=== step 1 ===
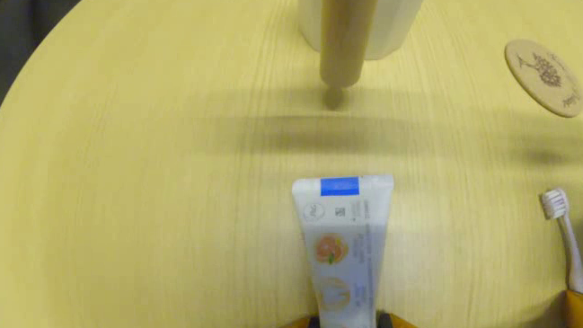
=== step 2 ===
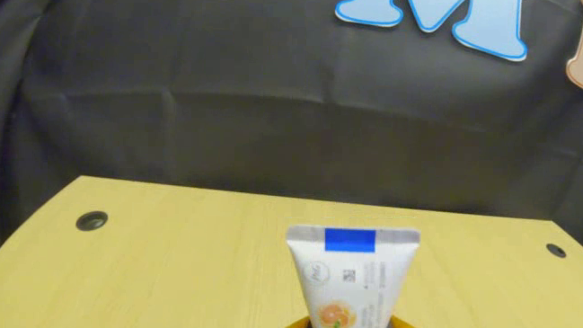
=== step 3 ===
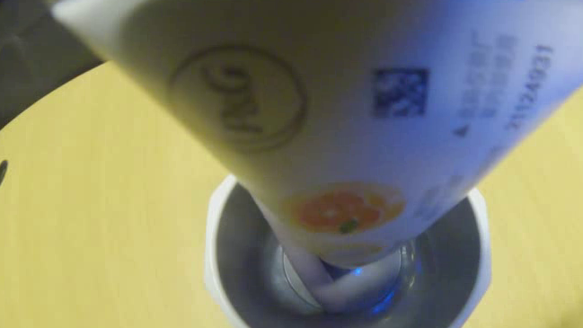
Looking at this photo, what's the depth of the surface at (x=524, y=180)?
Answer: Around 225 millimetres
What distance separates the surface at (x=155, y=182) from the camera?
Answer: Around 256 millimetres
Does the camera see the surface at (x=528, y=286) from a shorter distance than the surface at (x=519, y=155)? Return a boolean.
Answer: True
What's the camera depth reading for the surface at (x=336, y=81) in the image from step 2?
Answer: Around 514 millimetres
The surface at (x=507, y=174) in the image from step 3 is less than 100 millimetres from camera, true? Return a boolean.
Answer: False
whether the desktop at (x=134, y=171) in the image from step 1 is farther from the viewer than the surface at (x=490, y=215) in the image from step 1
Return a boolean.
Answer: True
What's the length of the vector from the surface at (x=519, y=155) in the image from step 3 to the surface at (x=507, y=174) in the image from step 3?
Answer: Around 41 millimetres
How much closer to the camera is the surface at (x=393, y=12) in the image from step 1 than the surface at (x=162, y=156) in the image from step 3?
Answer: 132 millimetres
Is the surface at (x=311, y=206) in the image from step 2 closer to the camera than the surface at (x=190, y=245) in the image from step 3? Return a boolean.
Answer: False
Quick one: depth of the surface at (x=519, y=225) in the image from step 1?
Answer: Around 140 millimetres
